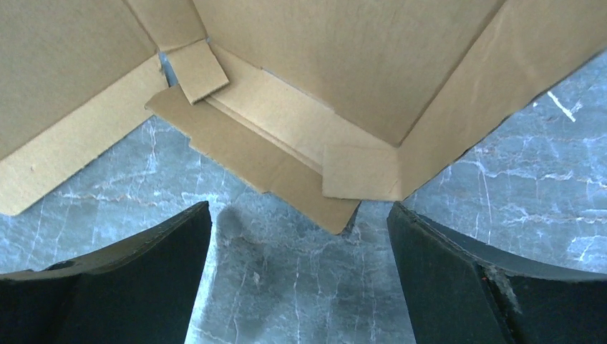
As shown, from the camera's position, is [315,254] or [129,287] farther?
[315,254]

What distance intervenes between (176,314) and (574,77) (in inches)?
8.98

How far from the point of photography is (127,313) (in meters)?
0.078

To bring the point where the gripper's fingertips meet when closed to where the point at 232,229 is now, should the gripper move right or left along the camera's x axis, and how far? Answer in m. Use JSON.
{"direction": "left", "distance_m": 0.035}

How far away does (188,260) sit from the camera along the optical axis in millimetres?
119

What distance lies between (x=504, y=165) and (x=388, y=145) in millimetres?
61

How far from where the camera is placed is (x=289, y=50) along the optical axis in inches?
5.88

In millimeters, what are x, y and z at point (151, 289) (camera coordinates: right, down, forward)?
(-44, 34, 90)

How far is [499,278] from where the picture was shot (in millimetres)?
65

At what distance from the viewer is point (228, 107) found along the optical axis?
17.8 centimetres

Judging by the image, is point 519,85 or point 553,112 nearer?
point 519,85

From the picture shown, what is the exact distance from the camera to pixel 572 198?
15.4cm

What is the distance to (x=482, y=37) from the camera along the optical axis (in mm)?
86

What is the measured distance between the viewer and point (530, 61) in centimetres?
7.3

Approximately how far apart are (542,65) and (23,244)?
23.5 cm

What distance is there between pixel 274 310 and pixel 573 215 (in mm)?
155

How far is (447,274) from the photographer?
8.9 centimetres

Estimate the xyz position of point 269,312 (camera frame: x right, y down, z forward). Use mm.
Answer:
(-16, 68, 149)

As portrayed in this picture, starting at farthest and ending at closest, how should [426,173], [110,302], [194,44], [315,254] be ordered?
[194,44] > [315,254] > [426,173] > [110,302]

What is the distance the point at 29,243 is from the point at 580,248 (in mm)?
282

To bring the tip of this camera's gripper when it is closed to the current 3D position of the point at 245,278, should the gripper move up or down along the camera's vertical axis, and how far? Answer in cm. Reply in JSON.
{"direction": "down", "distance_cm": 3.6}

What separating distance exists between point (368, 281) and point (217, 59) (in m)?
0.153

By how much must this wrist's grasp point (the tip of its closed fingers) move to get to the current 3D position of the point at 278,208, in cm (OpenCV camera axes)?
(-1.0, 0.2, 1.2)

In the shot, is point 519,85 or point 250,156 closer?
point 519,85

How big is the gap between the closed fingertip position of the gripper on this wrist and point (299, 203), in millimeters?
10

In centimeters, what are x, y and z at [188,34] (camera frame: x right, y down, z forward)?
(-6.5, -8.0, 17.7)

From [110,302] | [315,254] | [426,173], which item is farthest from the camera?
[315,254]
